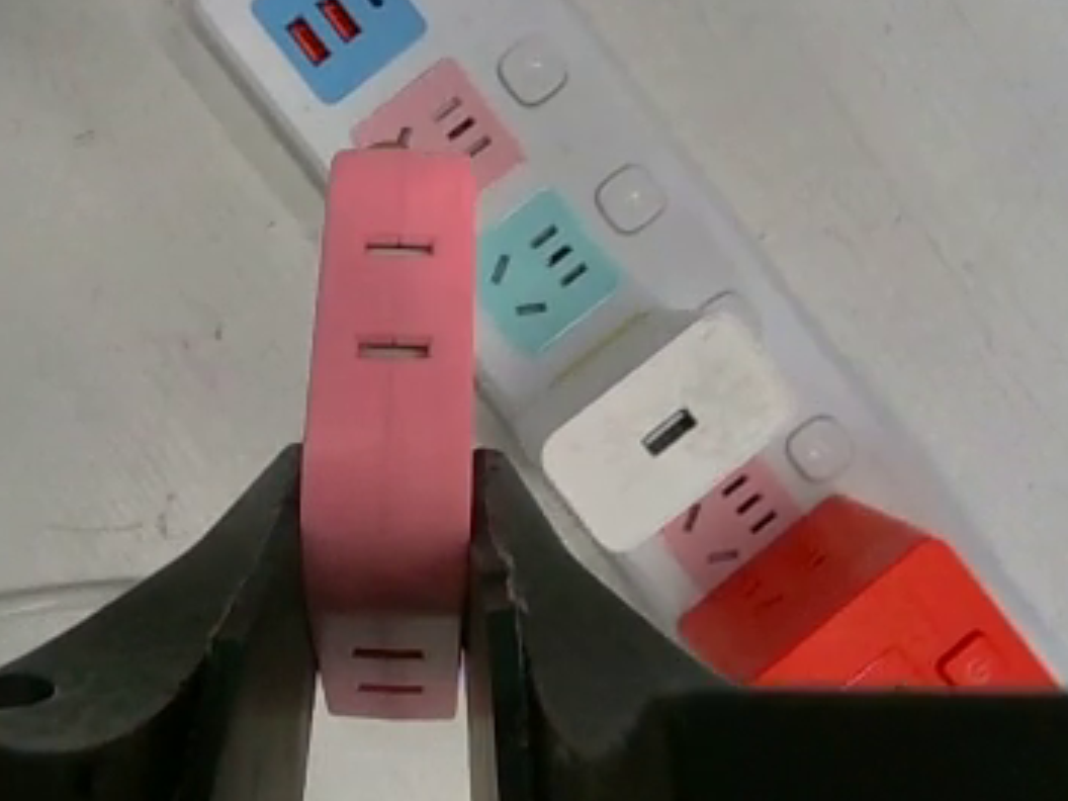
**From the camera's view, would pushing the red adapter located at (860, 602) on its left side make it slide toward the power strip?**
no

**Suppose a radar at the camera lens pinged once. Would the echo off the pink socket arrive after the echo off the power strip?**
no

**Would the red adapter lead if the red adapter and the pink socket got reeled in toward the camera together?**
no

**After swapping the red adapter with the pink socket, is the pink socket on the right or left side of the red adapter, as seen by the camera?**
right

